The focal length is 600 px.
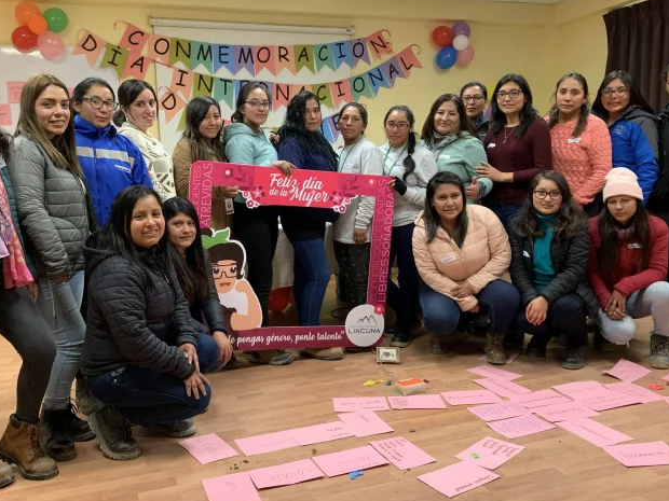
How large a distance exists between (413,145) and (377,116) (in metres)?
2.22

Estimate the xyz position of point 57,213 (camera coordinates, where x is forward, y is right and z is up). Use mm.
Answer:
(2099, -996, 132)

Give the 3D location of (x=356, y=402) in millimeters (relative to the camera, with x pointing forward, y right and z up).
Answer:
(2682, 97, -678)

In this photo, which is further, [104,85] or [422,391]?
[422,391]

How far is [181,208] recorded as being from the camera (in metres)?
2.51

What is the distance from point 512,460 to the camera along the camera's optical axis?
2.18 m

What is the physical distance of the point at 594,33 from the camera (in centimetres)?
579

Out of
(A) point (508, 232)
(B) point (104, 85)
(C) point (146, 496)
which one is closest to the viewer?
(C) point (146, 496)

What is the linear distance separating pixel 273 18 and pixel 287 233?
2715 mm

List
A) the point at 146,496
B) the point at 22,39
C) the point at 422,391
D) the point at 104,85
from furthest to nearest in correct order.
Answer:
the point at 22,39, the point at 422,391, the point at 104,85, the point at 146,496

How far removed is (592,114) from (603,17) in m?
2.67

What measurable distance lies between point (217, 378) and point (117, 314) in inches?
42.6

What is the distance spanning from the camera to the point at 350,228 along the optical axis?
3381 millimetres

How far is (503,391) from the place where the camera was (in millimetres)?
2825

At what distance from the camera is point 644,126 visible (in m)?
3.37

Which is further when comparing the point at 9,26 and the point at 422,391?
the point at 9,26

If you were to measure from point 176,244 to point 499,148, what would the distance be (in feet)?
6.46

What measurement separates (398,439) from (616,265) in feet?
5.37

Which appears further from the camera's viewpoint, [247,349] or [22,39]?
[22,39]

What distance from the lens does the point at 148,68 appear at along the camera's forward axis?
480cm

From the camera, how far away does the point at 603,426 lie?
96.6 inches

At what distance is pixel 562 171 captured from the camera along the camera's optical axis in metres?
3.47

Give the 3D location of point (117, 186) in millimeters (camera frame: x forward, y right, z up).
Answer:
(2430, -902, 264)
